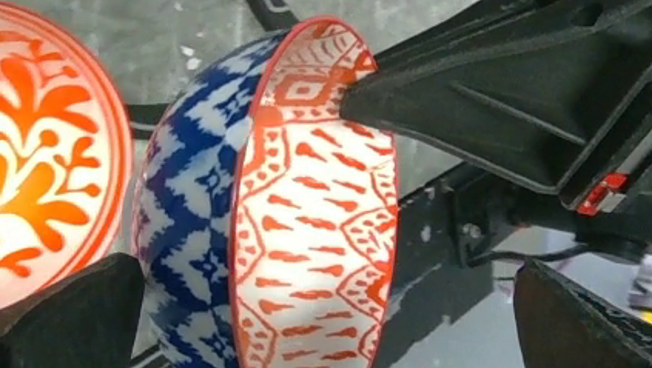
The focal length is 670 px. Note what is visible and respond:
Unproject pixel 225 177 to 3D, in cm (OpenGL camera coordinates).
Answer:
(-2.0, 0.1, -13.7)

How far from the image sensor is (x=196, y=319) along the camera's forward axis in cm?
14.4

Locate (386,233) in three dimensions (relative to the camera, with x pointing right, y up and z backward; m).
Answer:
(0.021, -0.017, -0.233)

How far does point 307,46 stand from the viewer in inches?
7.39

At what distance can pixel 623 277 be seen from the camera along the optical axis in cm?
75.4

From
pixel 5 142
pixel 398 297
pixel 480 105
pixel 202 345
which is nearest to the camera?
pixel 202 345

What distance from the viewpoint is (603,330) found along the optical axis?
9.7cm

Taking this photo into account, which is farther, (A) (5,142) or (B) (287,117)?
(A) (5,142)

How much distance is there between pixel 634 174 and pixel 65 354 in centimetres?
17.8

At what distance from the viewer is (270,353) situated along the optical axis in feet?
0.66

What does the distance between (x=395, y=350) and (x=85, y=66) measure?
0.33 meters

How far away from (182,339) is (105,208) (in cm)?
12.0

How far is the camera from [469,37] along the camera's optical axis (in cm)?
20.5

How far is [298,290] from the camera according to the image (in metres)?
0.21

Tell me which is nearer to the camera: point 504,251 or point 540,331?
point 540,331

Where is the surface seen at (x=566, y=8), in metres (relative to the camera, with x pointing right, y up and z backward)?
(0.070, 0.051, -0.192)

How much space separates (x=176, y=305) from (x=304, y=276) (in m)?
0.08

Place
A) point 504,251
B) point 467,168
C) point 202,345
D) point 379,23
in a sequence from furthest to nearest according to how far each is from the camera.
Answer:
point 504,251
point 467,168
point 379,23
point 202,345

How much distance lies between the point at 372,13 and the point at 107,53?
18.3 centimetres

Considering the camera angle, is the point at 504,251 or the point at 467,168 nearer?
the point at 467,168

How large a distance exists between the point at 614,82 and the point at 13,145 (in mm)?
216

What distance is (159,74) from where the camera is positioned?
1.091 ft

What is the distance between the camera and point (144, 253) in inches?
6.10
